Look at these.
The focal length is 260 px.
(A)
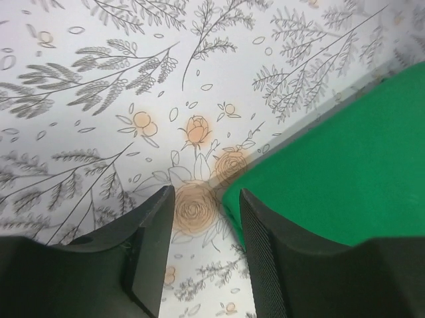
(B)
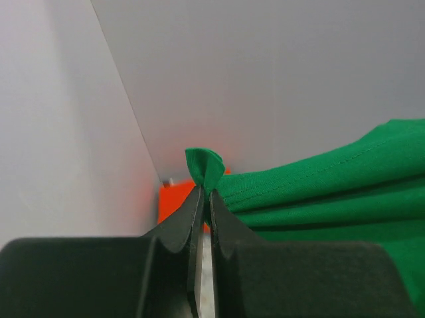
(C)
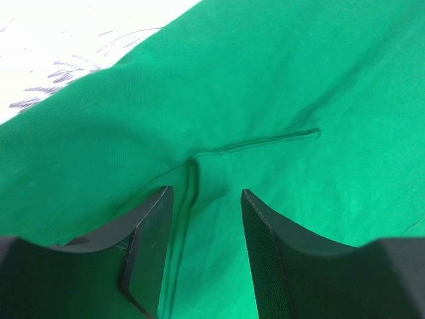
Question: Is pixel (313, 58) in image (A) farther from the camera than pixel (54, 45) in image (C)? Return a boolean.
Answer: True

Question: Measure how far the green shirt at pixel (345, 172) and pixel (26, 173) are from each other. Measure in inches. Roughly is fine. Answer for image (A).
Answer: 9 in.

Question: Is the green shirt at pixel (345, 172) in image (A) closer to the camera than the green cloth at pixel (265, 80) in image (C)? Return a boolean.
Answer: False

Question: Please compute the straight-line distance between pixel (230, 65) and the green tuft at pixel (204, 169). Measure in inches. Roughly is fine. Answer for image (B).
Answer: 21 in.

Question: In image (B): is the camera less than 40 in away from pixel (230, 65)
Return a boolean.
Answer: True

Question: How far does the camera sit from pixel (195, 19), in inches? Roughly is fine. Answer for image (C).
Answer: 6 in.

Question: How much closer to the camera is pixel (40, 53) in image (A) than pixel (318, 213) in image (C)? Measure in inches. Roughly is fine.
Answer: 3 in.

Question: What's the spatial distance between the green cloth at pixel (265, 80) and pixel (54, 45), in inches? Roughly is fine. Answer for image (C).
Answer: 5 in.

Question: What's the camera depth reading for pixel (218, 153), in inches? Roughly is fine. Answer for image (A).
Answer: 8 in.

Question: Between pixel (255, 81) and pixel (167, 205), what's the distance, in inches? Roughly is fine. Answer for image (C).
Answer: 4 in.

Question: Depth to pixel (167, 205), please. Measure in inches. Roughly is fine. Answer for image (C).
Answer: 5 in.

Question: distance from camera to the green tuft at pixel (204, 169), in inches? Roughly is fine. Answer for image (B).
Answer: 6 in.

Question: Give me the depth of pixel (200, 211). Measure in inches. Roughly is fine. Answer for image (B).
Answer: 4 in.

